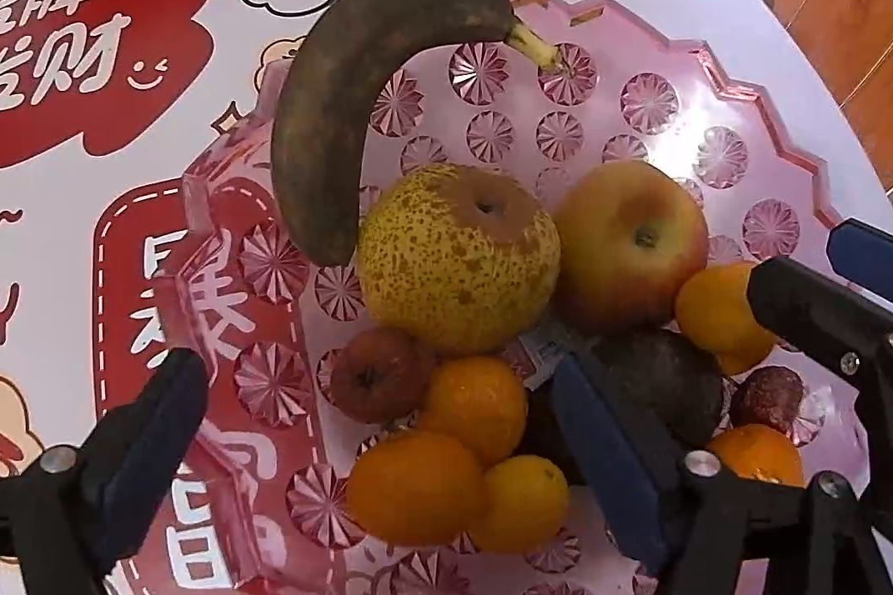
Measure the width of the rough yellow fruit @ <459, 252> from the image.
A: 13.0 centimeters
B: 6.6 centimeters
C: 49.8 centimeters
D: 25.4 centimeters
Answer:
B: 6.6 centimeters
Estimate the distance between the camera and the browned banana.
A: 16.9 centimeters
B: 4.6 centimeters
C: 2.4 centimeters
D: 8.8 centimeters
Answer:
A: 16.9 centimeters
